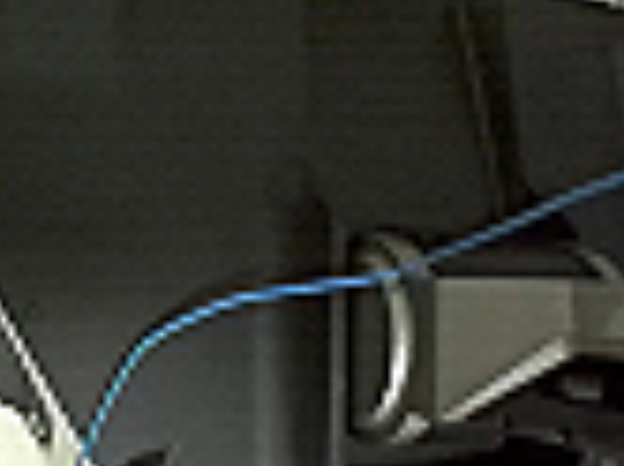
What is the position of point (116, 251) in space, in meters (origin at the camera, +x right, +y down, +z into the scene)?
(-0.119, 0.011, 0.411)

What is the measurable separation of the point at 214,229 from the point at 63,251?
9.3 centimetres

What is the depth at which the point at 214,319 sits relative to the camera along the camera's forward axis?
425mm

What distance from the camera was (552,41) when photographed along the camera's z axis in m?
0.603

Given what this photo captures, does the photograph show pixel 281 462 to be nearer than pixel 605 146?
Yes

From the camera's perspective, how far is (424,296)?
1.223 ft

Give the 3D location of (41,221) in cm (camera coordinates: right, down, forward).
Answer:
(-16.2, -0.7, 40.0)

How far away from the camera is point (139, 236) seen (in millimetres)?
417

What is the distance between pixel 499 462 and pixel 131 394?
0.278 meters

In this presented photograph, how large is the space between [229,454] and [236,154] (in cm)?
18.9

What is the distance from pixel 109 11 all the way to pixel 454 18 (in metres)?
0.322

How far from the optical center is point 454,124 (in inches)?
22.96

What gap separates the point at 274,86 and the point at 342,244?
12.8 cm

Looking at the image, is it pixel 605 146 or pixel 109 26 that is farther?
pixel 605 146

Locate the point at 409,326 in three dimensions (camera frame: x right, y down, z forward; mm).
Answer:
(52, 50, 378)

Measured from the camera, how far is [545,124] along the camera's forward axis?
582mm

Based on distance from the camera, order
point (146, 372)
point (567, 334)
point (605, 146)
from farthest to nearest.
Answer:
point (605, 146), point (146, 372), point (567, 334)

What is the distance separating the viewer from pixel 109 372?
0.397 metres

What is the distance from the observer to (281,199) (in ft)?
1.484

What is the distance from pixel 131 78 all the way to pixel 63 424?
0.216 m

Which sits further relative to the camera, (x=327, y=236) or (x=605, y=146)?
(x=605, y=146)

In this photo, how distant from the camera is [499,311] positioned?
13.01 inches

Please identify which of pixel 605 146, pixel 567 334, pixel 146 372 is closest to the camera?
pixel 567 334
